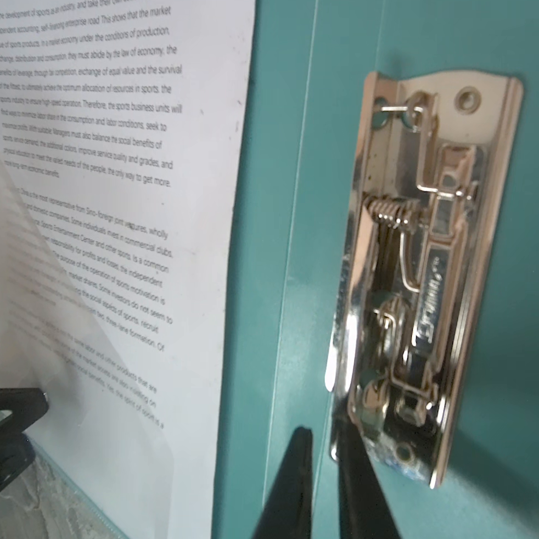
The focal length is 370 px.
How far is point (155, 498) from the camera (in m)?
0.165
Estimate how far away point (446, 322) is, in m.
0.090
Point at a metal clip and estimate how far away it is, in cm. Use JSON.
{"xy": [431, 154], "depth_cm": 9.1}
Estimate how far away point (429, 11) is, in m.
0.089
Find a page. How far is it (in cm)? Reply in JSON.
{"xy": [113, 1], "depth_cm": 14.8}
